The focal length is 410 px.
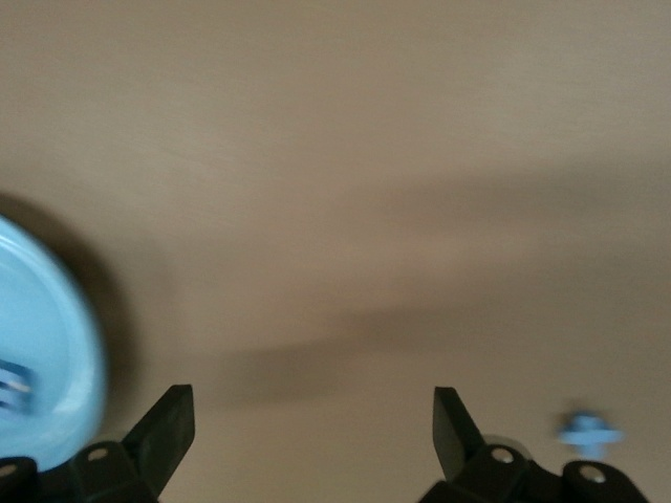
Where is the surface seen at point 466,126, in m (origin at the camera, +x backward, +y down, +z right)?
(-0.219, -0.070, 0.069)

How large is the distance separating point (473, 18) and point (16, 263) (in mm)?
295

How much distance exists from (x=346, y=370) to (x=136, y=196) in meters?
0.16

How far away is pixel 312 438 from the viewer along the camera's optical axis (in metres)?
0.26

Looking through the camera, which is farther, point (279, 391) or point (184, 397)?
point (279, 391)

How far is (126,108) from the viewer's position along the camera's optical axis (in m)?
0.23

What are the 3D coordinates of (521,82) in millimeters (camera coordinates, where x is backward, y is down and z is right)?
(-213, -92, 97)

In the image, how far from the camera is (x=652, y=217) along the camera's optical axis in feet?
0.73

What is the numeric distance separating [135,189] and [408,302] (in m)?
0.17

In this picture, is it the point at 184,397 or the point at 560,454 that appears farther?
the point at 560,454

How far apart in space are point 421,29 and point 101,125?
184 mm

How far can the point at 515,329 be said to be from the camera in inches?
9.42

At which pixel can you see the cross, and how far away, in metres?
(588, 432), 0.242 metres

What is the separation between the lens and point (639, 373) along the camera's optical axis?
0.24 meters

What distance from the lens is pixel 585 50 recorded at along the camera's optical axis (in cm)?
20.9

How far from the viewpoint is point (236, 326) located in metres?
0.25

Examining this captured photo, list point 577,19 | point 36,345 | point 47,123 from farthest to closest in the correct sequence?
1. point 36,345
2. point 47,123
3. point 577,19

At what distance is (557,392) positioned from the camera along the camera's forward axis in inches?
9.67
